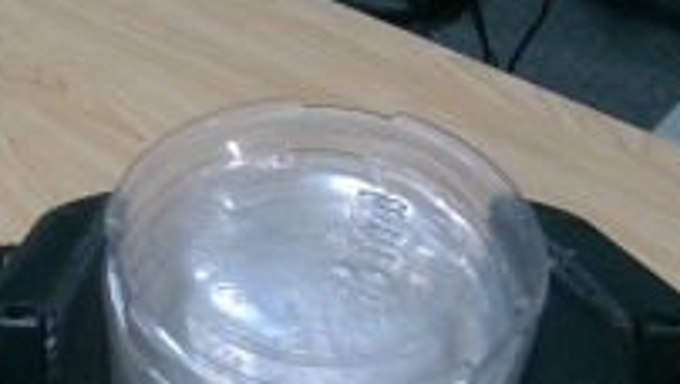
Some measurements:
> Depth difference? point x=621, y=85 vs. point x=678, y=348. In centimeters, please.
Around 151.3 cm deeper.
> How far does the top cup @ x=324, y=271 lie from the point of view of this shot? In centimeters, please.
Approximately 8.7 cm.
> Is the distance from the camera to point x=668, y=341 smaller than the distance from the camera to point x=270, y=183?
yes
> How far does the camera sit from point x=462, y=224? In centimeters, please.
Roughly 9.3 cm.
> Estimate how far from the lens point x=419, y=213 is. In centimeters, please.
Roughly 9.4 cm.
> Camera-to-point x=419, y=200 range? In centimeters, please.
Roughly 9.5 cm from the viewpoint.
